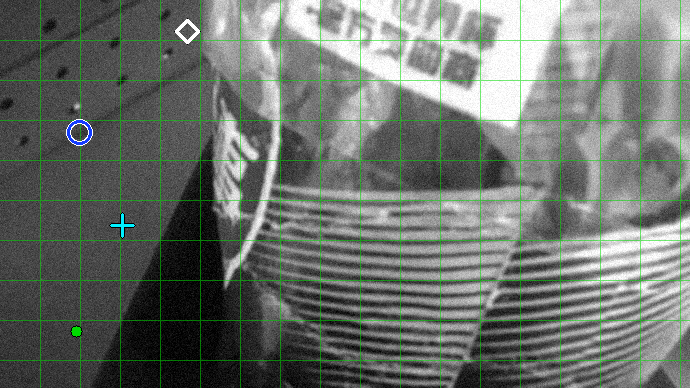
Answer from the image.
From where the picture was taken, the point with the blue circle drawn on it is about 0.313 metres away.
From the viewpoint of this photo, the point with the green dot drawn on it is 0.274 metres away.
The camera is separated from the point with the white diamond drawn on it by 0.320 metres.
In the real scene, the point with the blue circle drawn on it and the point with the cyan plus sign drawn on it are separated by 0.048 metres, point to point.
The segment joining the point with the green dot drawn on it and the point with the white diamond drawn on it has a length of 0.134 metres.
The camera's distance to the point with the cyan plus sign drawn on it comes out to 0.300 metres.
